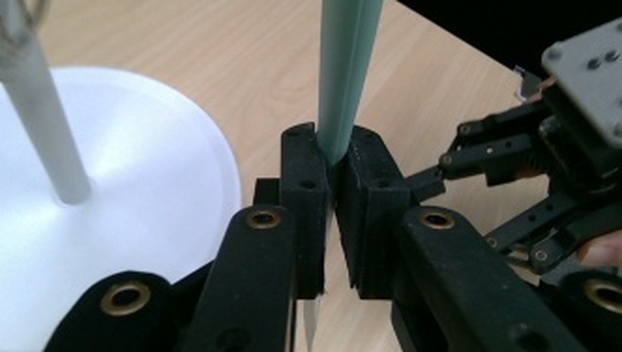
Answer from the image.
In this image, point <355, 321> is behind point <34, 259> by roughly forty-two millimetres.
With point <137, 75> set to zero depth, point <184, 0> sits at seventy-four millimetres.
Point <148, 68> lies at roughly three hundred twenty-seven millimetres from the camera.
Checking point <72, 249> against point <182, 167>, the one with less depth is point <72, 249>.
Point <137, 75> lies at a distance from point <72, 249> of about one hundred thirty-nine millimetres.
